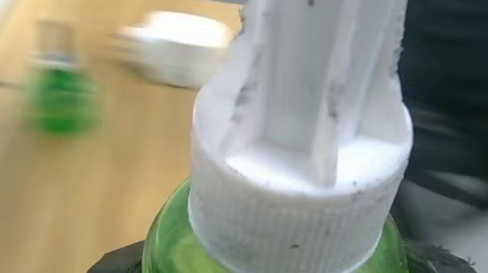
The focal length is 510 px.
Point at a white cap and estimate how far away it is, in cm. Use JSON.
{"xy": [303, 140], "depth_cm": 5.6}
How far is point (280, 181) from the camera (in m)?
0.055
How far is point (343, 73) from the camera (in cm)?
5.2
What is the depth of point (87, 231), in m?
0.304
